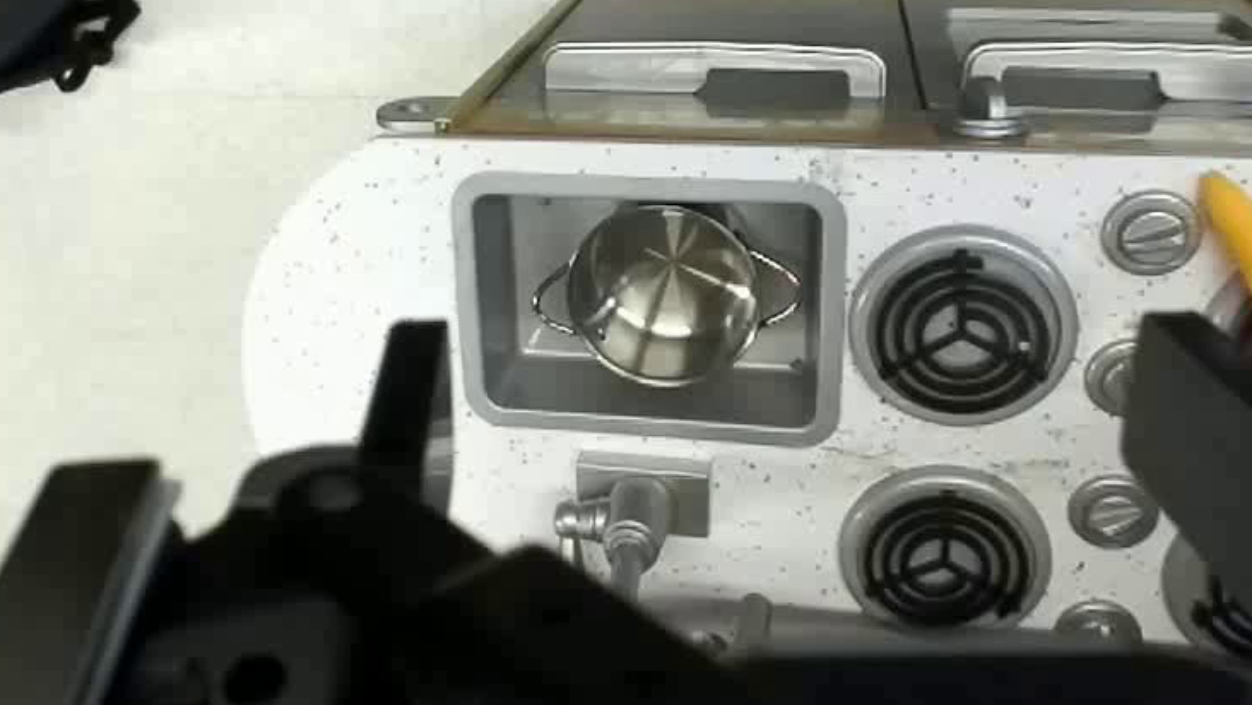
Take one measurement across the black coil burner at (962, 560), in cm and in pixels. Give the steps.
True size ≈ 10.7 cm
Opposite edges: (864, 560), (1032, 560)
Size in pixels = 1032 - 864 = 168 px
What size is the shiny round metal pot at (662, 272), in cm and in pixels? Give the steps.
True size ≈ 13.2 cm
Opposite edges: (587, 236), (742, 351)
Size in pixels = √((742 - 587)² + (351 - 236)²) = 193 px
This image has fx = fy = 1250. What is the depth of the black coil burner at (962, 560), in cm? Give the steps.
Distance = focal length · true size / size in pixels = 1250 · 10.7 / 168 = 79.6 cm
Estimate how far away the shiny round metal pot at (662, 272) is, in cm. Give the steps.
Distance = focal length · true size / size in pixels = 1250 · 13.2 / 193 = 85.5 cm
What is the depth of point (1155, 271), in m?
0.742
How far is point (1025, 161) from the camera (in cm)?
74.3
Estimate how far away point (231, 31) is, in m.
1.487
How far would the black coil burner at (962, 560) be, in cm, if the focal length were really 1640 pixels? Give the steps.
Distance = focal length · true size / size in pixels = 1640 · 10.7 / 168 = 104.5 cm
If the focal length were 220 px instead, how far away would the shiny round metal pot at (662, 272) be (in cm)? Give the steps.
Distance = focal length · true size / size in pixels = 220 · 13.2 / 193 = 15.0 cm
